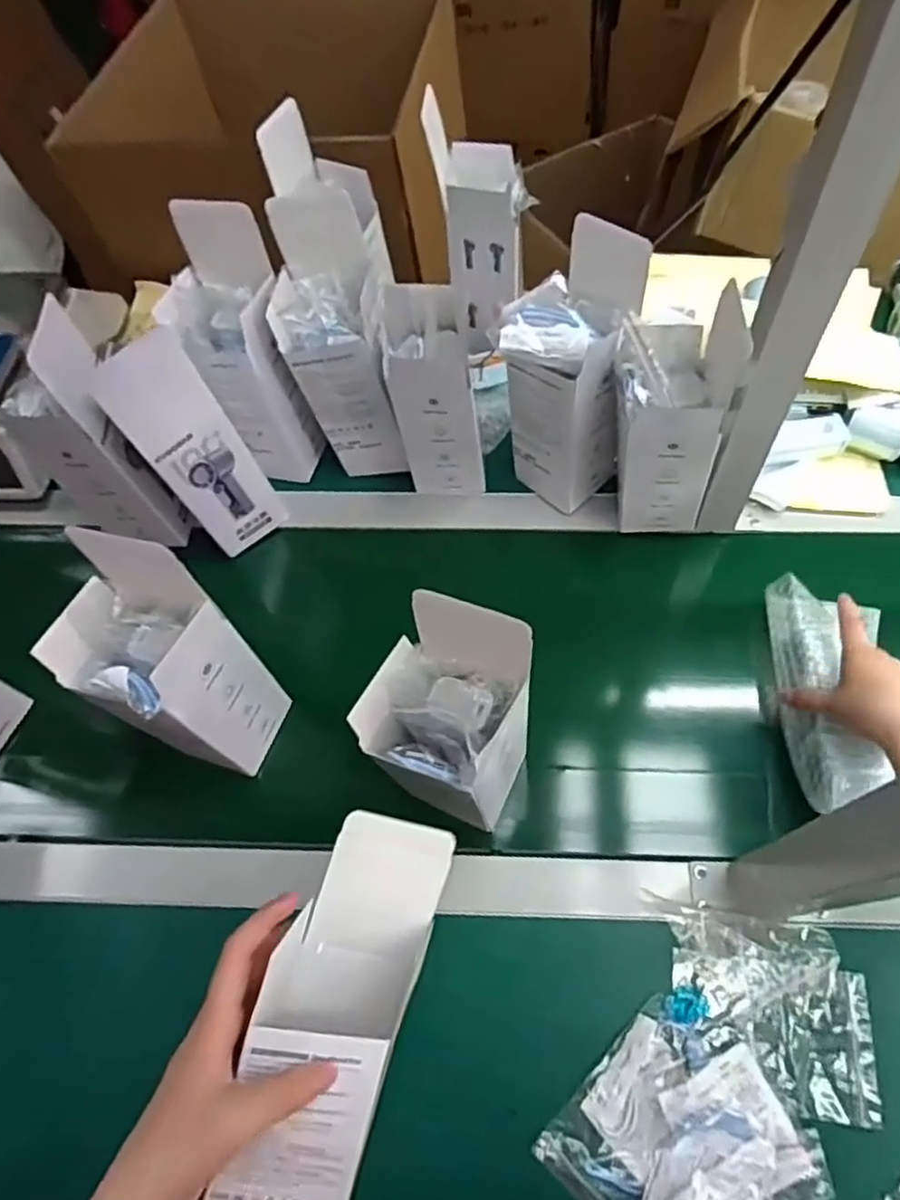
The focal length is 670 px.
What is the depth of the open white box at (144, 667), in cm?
48.3
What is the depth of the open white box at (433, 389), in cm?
61.5
